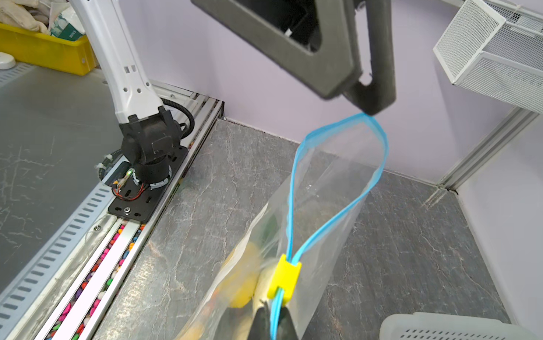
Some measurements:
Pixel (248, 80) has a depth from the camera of 0.69 m.
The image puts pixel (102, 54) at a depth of 0.35 m.
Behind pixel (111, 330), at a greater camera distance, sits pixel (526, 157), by 0.26 m.
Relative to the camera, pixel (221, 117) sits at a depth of 0.76 m.
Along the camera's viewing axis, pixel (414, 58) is 0.58 m out.
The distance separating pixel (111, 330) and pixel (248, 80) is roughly 0.58 m.
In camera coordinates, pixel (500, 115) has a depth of 0.63 m.
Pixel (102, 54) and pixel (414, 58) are 0.62 m apart.
